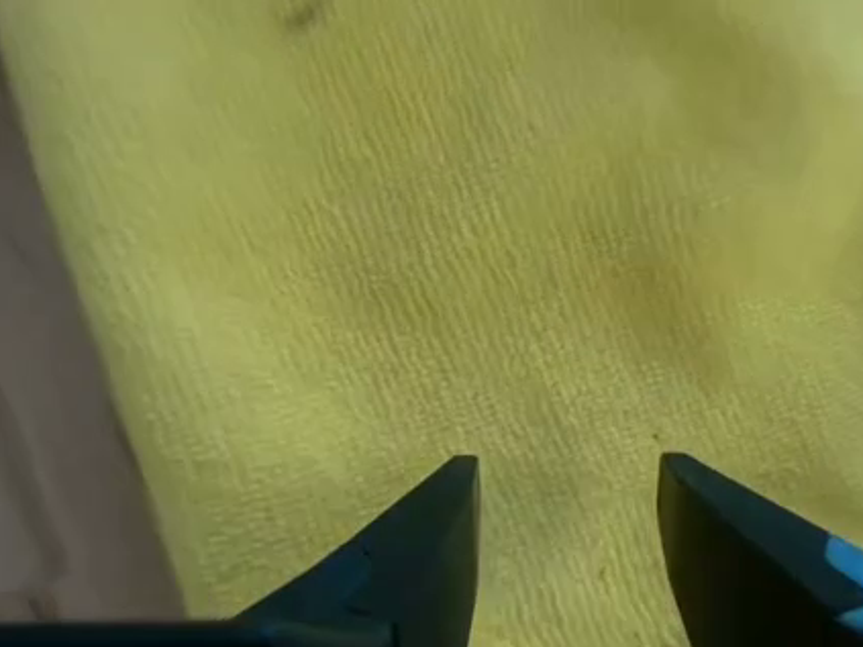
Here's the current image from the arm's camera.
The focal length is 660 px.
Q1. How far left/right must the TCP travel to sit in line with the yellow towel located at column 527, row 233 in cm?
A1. left by 0.8

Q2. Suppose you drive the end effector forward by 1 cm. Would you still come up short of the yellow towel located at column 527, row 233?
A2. yes

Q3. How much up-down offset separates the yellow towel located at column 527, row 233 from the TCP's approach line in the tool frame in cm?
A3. up by 3.6

